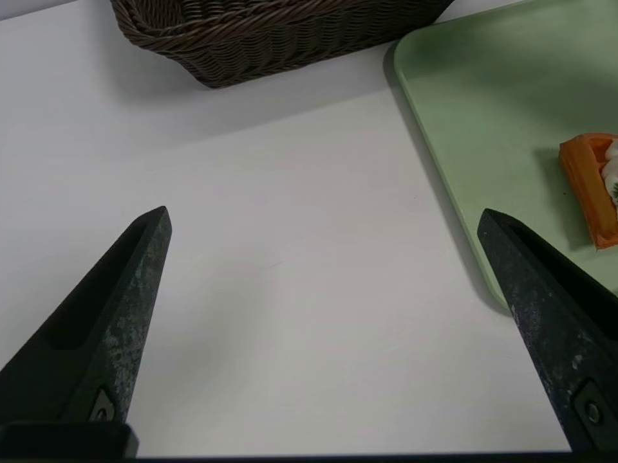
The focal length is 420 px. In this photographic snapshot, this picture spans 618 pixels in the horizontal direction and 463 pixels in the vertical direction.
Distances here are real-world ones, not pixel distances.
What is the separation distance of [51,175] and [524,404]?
41.7 cm

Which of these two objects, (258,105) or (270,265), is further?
(258,105)

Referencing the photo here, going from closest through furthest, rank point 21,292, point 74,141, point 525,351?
point 525,351 → point 21,292 → point 74,141

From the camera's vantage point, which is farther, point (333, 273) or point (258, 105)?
point (258, 105)

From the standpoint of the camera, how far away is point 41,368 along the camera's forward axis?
0.07 m

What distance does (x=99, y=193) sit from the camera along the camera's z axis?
0.35m

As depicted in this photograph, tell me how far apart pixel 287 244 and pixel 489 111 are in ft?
0.67

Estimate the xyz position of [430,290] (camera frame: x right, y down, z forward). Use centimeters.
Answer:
(9.0, 4.4, 30.9)

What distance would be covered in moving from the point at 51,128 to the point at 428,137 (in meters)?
0.34

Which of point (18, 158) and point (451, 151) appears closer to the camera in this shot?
point (451, 151)

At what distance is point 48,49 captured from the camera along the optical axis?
1.347ft

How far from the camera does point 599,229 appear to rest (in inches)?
11.63

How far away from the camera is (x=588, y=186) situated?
301 millimetres

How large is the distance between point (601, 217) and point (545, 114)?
10.7 centimetres

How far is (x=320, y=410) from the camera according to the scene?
11.19 inches

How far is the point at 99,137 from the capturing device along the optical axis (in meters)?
0.37

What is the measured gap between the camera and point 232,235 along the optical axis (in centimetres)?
33.1

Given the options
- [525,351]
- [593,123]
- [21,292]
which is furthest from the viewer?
[593,123]

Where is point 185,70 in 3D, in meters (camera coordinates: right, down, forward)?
(-0.118, -0.154, 0.391)

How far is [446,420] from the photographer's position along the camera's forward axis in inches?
10.96

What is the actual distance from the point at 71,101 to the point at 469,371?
0.42 metres

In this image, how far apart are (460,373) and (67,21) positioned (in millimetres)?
496

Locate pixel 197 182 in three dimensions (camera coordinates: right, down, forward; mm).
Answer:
(-95, -42, 350)
